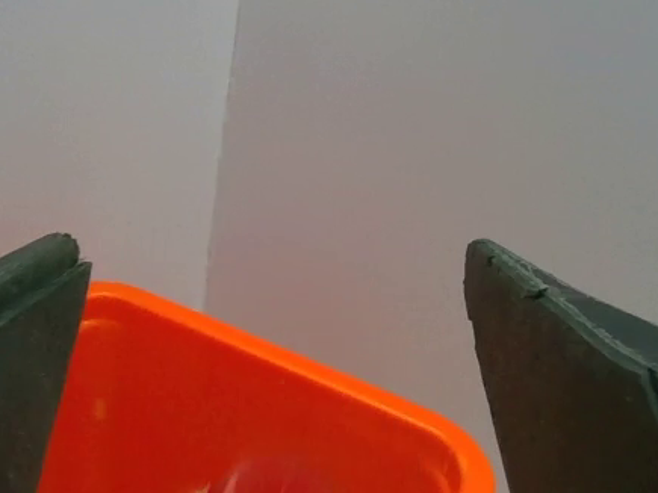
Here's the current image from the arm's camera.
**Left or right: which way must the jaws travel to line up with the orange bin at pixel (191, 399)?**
Left

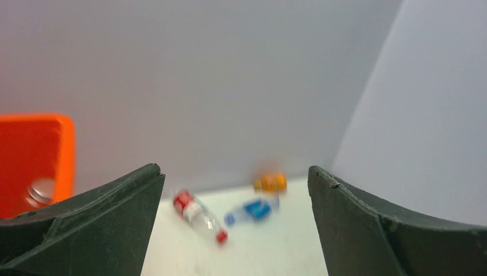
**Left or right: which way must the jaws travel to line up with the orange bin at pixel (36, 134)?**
Left

